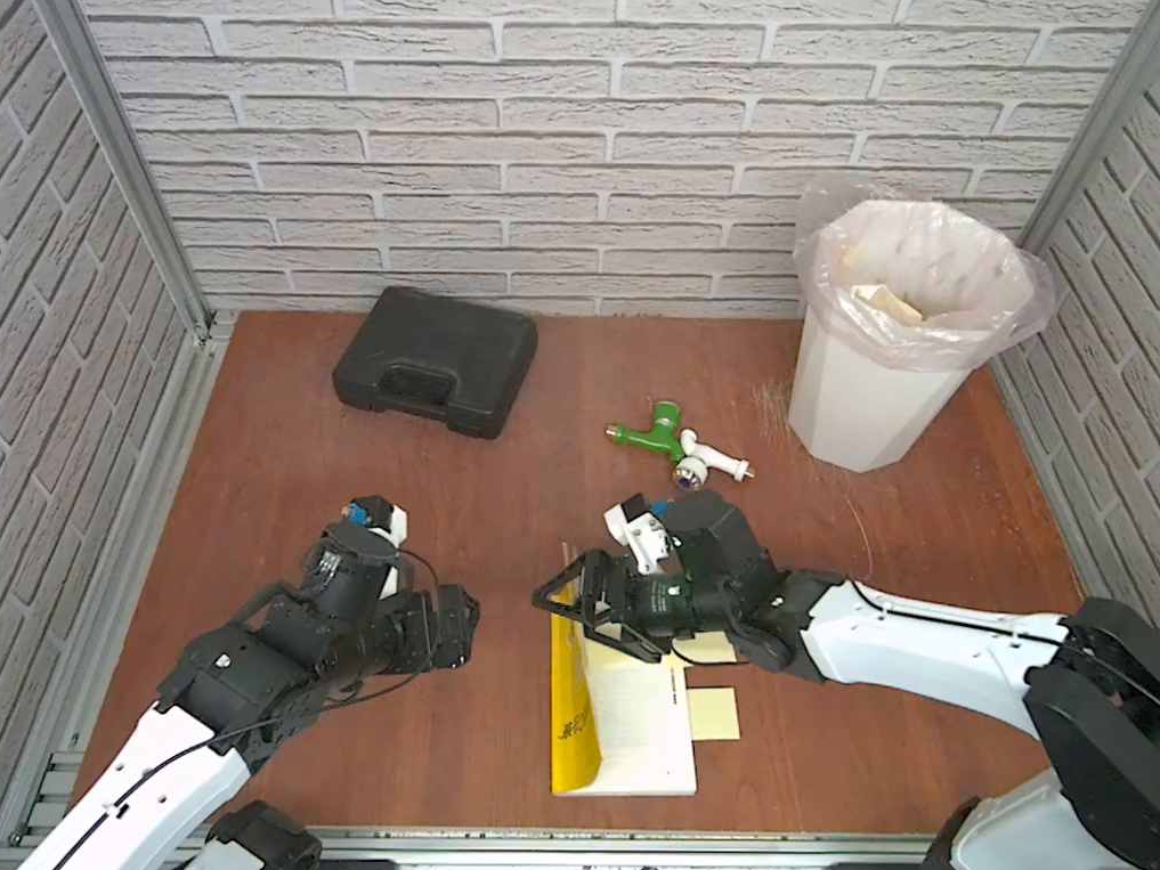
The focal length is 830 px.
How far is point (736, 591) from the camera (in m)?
0.68
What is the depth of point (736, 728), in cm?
83.8
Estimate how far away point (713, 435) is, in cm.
110.4
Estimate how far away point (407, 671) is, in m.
0.67
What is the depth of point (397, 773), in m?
0.83
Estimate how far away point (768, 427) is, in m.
1.11
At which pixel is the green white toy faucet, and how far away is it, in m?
(694, 458), 1.042 m
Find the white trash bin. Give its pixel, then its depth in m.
(897, 311), 0.832 m
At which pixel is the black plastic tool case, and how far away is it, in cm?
(447, 359), 109.5 cm
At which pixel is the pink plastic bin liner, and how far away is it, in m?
(966, 312), 0.840 m
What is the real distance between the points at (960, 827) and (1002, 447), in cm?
58.0
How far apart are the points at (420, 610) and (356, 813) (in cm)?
28.9
